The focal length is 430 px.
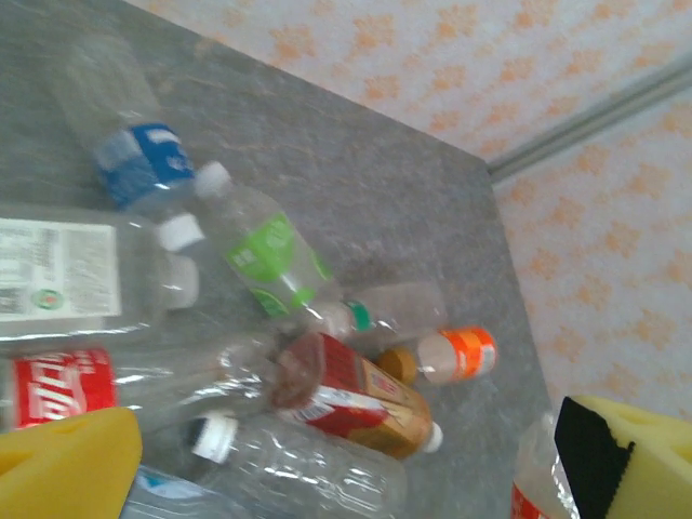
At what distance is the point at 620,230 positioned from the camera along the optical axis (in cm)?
65.3

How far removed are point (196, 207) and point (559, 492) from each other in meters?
0.32

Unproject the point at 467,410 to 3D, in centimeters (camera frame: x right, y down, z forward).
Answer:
(15.9, 18.8, 53.2)

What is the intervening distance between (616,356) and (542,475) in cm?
45.5

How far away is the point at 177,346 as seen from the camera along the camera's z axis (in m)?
0.33

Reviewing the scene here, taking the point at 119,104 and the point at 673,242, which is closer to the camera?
the point at 119,104

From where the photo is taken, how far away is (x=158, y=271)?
0.29 metres

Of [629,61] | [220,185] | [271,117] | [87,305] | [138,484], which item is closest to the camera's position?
[87,305]

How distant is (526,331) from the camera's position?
0.69 metres

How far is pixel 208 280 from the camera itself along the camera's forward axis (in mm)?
363

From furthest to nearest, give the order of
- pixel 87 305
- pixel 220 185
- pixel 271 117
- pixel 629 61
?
pixel 629 61
pixel 271 117
pixel 220 185
pixel 87 305

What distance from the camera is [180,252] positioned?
1.035 ft

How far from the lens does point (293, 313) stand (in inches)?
14.06

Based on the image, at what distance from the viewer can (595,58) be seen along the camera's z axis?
0.58 meters

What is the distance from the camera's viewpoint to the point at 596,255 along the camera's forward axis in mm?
675

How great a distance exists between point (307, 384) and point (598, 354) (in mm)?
541

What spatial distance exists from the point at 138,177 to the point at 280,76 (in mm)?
276

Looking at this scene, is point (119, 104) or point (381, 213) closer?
point (119, 104)

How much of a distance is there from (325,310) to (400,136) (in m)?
0.37

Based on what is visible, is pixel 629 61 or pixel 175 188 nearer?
pixel 175 188

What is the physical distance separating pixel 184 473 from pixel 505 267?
1.921ft

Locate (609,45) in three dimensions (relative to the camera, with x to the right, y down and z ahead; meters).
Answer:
(0.354, -0.283, 0.555)

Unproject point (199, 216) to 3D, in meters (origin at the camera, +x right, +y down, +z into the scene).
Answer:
(-0.116, -0.036, 0.349)
